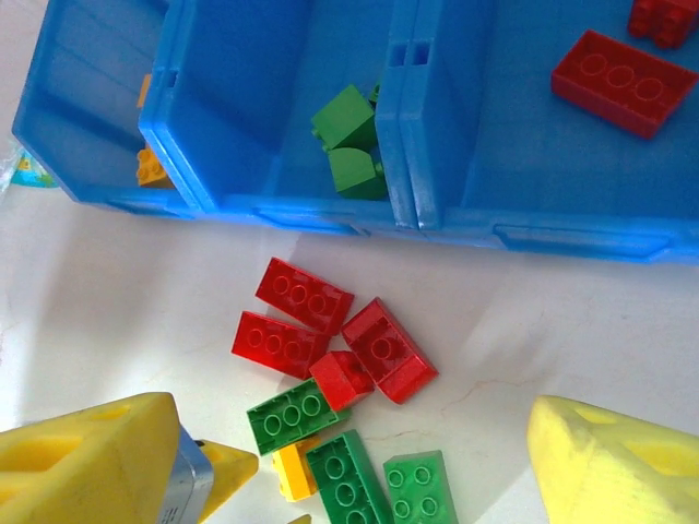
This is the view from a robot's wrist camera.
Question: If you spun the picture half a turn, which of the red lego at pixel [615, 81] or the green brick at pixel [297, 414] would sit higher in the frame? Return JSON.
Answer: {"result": "the green brick"}

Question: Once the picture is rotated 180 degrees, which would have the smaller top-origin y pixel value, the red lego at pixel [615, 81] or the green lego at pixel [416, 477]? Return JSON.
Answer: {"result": "the green lego"}

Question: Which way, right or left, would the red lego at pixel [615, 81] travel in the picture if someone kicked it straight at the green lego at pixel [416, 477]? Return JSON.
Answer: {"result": "left"}

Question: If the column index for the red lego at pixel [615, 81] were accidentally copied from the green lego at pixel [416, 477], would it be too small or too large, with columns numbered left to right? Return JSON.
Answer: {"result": "too small"}

